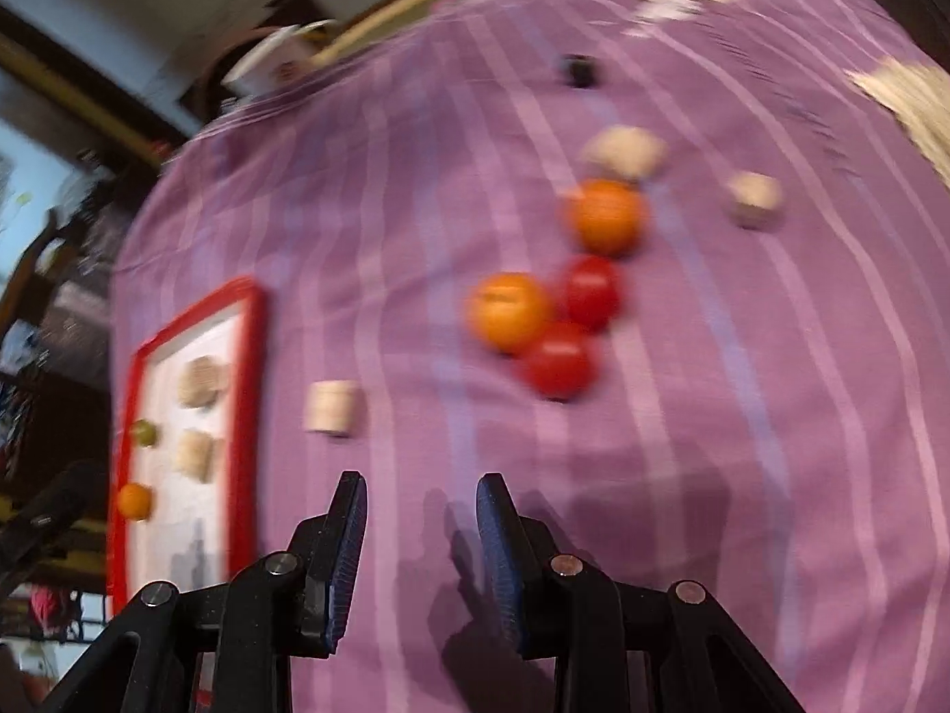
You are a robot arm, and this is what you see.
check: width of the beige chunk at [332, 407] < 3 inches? Yep
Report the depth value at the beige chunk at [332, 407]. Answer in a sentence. As far as I can tell, the beige chunk at [332, 407] is 8.2 inches from the camera.
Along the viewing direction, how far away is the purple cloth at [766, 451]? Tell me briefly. The purple cloth at [766, 451] sits 4.5 inches from the camera.
